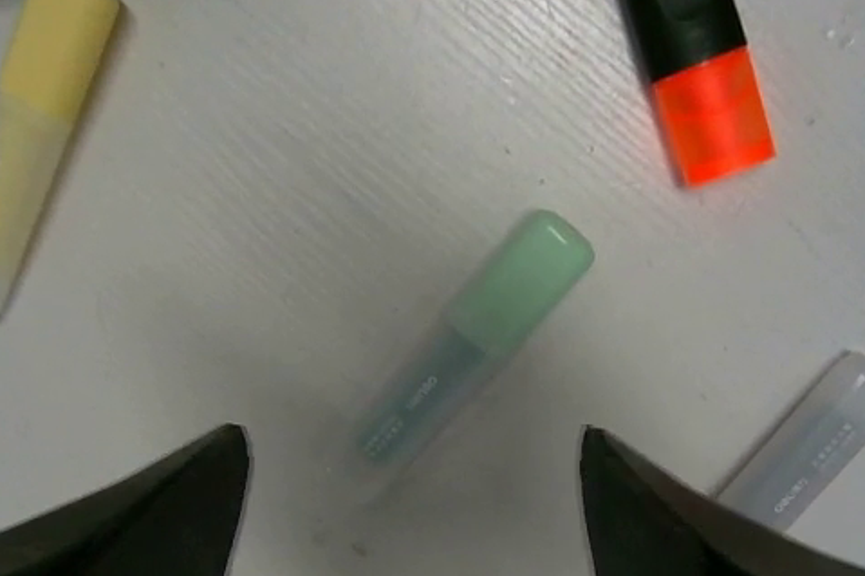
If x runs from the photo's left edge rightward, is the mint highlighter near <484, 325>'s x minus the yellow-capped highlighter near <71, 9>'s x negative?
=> no
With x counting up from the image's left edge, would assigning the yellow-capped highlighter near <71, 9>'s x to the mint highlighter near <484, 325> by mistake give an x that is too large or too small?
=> too small
